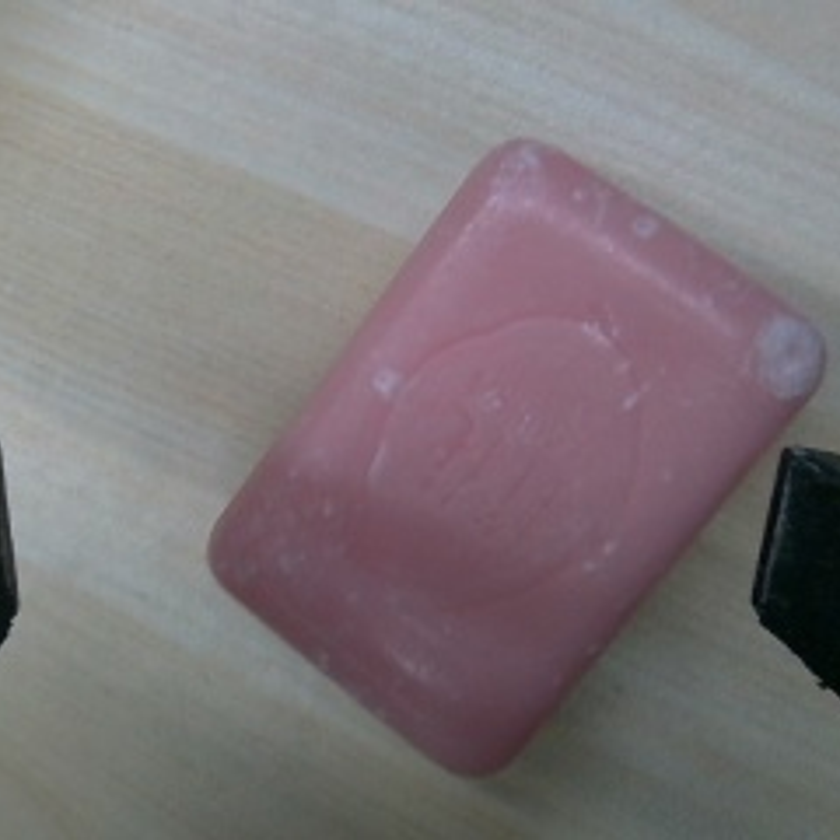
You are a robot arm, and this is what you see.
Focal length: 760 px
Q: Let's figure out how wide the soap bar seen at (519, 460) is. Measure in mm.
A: 49 millimeters.
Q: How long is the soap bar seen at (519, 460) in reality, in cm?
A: 7 centimeters.
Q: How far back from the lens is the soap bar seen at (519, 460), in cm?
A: 10 centimeters.
